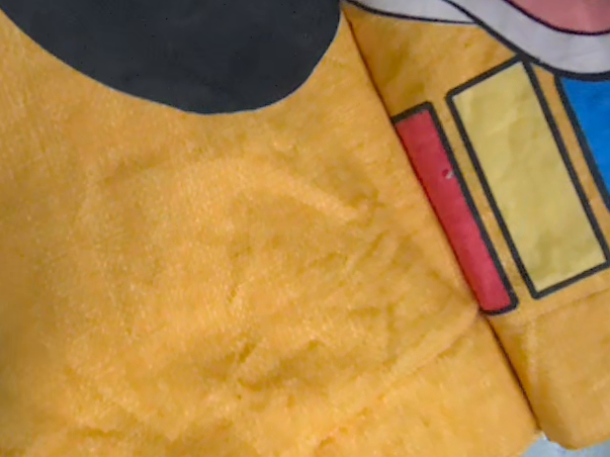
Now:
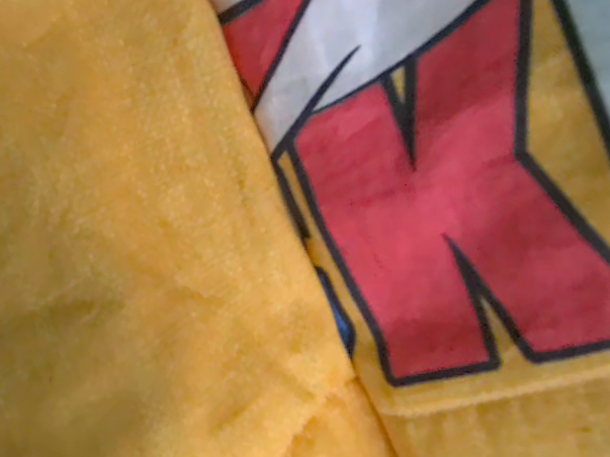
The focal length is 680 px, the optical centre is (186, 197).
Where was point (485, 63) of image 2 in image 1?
moved
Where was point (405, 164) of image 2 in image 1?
moved
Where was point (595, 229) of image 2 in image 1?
moved
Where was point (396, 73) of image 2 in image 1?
moved
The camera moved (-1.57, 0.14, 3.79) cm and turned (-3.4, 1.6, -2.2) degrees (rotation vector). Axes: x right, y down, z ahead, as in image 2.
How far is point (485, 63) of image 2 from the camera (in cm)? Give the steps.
Match in image 1: it moved, so can't triangulate
Depth ≈ 13.4 cm
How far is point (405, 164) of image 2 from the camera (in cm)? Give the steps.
Match in image 1: it moved, so can't triangulate
Depth ≈ 15.0 cm
